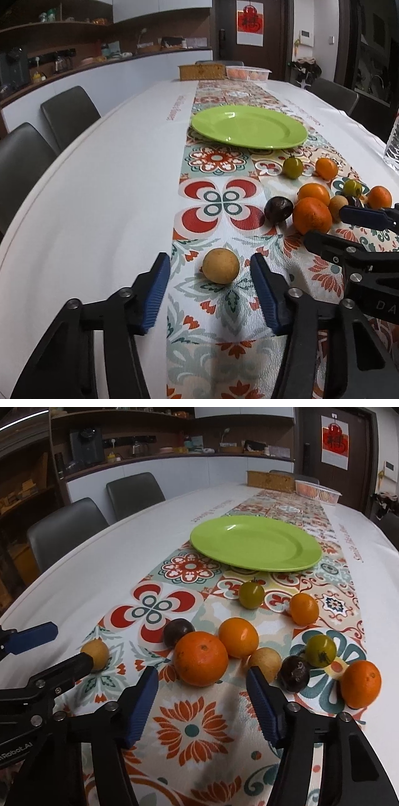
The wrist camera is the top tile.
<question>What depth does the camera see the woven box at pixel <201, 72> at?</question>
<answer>88.0 centimeters</answer>
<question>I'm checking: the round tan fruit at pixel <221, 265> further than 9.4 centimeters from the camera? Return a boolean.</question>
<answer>True</answer>
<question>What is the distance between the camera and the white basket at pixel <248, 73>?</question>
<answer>84.0 centimeters</answer>
